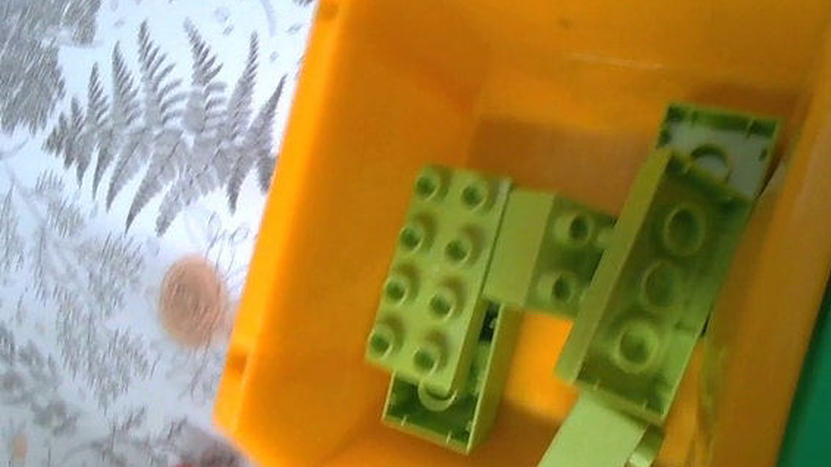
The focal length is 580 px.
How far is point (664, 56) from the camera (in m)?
0.167
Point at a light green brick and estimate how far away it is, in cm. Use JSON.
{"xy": [552, 237], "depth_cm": 14.9}
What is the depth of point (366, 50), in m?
0.145
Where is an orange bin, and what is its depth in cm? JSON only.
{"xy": [526, 56], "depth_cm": 19.1}
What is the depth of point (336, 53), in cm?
13.7
